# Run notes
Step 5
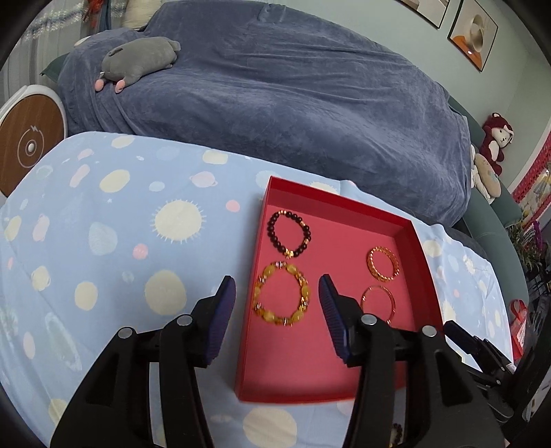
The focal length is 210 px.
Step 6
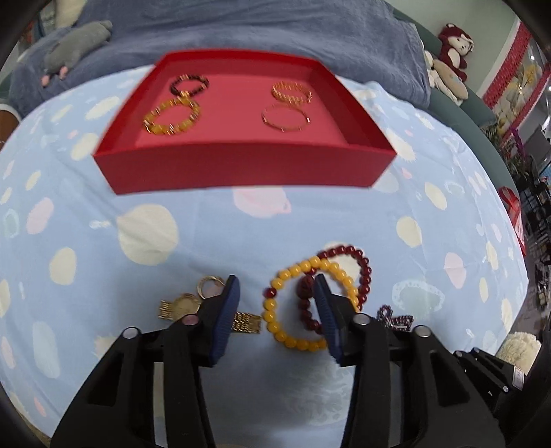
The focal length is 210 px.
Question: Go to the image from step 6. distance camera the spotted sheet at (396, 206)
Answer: 19.3 centimeters

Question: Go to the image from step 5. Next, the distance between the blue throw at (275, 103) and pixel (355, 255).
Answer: 65.4 centimeters

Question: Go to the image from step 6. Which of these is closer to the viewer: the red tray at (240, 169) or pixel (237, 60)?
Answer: the red tray at (240, 169)

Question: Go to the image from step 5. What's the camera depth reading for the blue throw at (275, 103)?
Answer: 70.0 centimeters

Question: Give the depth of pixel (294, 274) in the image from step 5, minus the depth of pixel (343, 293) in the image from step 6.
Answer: 9.7 centimeters

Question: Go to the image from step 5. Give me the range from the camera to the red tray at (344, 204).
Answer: 28.4 centimeters

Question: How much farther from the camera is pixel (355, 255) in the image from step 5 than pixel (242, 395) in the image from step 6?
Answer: 18.7 centimeters

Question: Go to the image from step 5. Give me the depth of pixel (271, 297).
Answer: 21.2 centimeters

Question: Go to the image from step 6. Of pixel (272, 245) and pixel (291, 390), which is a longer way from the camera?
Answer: pixel (272, 245)

